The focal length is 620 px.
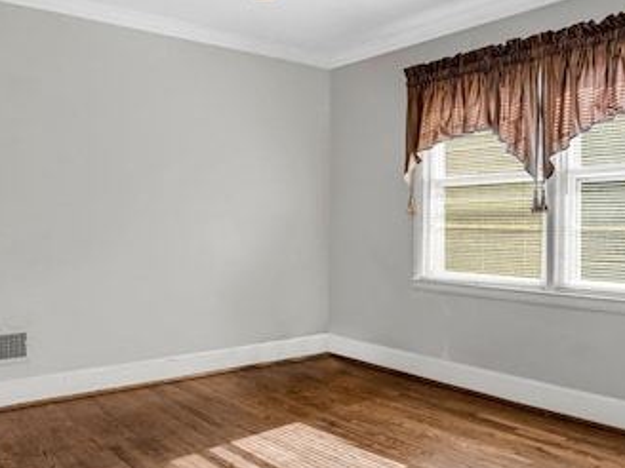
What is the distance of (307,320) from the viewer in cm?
534

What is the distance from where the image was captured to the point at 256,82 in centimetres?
496

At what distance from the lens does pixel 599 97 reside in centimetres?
355

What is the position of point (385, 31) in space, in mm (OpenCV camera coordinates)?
(553, -1557, 4746)

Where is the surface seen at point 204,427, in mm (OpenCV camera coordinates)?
(-626, 1111, 3550)

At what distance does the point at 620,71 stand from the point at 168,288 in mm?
3203

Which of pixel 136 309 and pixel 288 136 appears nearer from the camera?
pixel 136 309

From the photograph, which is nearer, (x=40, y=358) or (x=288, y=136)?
(x=40, y=358)

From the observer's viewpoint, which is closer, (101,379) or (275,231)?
(101,379)

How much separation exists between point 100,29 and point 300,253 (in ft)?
7.71

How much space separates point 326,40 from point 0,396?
351 cm

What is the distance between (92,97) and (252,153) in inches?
52.9

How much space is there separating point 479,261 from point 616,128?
1255mm

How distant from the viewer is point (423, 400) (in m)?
4.12

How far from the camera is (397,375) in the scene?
4745 mm

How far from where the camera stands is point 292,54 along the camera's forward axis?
5148 millimetres

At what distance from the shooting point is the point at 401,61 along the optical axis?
4.80m

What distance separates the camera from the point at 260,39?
490cm

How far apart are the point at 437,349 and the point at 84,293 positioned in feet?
8.23

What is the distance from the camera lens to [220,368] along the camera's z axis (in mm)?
4765

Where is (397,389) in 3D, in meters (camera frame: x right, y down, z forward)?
(0.59, 1.09, 4.40)
